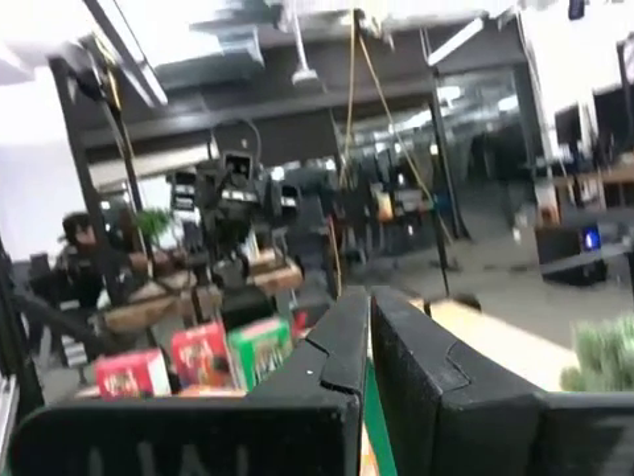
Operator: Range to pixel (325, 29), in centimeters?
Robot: 390.7
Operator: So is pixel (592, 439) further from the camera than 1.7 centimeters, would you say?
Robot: Yes
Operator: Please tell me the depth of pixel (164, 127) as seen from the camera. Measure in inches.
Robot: 154.3
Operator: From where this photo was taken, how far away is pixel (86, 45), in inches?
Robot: 134.0
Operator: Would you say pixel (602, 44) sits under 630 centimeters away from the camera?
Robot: Yes
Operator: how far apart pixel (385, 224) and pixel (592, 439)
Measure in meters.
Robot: 4.478
